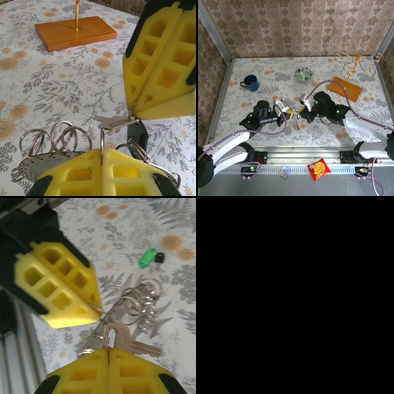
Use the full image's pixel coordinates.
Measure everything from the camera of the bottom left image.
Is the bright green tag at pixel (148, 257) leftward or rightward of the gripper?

right

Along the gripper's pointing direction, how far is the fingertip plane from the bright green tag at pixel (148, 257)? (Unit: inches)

9.5 inches

